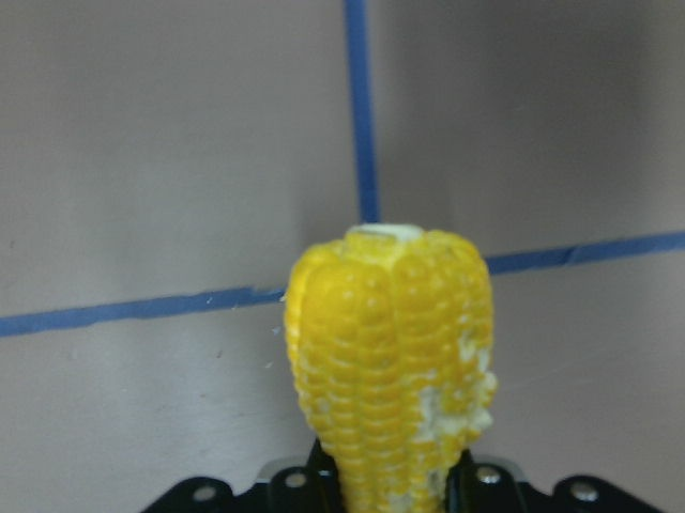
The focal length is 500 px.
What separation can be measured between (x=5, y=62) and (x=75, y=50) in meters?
0.032

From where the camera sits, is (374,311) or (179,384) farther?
(179,384)

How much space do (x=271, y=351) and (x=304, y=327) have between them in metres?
0.141

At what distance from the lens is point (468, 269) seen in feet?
0.381

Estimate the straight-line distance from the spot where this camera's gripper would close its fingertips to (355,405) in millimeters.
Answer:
51

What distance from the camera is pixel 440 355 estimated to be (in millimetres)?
108

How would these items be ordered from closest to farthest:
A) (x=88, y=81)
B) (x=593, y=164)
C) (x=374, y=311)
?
1. (x=374, y=311)
2. (x=88, y=81)
3. (x=593, y=164)

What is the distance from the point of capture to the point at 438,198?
0.811ft

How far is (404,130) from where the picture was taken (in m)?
0.239

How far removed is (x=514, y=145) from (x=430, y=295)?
162 mm

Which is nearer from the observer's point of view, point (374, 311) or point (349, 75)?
point (374, 311)

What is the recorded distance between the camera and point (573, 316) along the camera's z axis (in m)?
0.261

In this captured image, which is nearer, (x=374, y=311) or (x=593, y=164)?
(x=374, y=311)

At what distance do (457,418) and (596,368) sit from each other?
0.619 feet

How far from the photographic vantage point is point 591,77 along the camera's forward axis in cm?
24.1

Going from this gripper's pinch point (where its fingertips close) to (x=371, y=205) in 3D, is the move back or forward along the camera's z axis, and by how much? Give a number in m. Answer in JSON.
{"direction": "forward", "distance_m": 0.085}

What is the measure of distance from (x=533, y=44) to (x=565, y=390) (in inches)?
7.07

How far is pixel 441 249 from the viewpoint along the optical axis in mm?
117

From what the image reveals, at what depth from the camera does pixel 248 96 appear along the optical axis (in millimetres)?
232

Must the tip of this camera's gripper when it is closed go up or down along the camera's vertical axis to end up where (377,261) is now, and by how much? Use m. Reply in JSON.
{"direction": "up", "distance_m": 0.057}

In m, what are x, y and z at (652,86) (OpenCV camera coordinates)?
(0.152, -0.086, 0.246)

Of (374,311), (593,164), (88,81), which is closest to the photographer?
(374,311)

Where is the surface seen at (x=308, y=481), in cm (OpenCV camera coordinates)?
(-0.9, 5.2, 11.6)

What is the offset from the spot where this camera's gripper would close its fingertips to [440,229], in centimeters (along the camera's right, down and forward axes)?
(3.6, -7.2, 9.0)

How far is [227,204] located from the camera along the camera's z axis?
0.240m

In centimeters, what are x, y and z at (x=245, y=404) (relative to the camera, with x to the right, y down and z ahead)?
(-5.1, 7.6, 25.7)

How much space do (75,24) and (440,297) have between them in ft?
0.705
